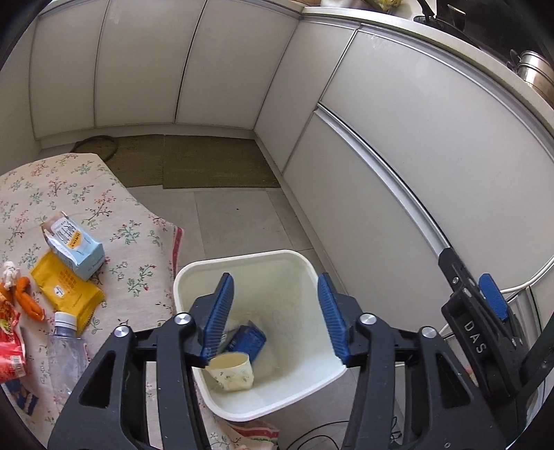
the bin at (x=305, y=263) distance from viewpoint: 36 cm.
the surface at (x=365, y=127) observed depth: 46 cm.
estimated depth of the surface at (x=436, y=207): 33 cm.
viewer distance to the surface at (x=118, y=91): 56 cm.
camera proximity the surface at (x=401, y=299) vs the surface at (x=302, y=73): The surface at (x=401, y=299).
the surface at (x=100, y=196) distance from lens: 28 cm.
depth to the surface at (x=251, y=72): 75 cm.
